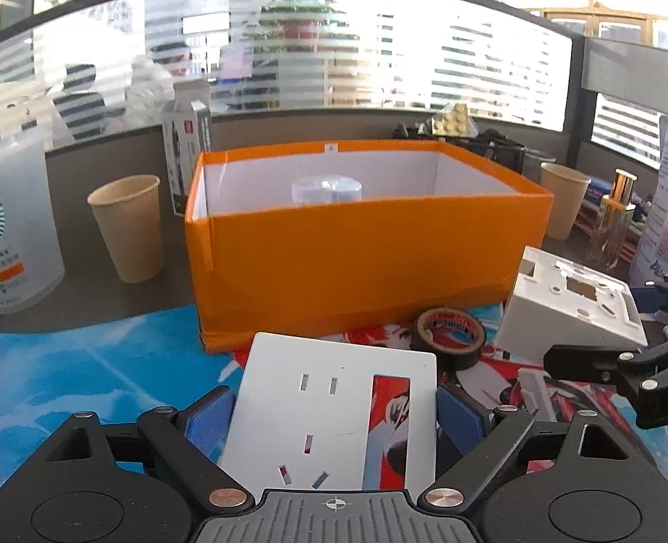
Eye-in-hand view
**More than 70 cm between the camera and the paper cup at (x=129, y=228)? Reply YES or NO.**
NO

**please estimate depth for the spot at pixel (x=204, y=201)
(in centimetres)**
about 34.9 cm

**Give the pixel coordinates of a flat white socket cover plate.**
(x=332, y=404)

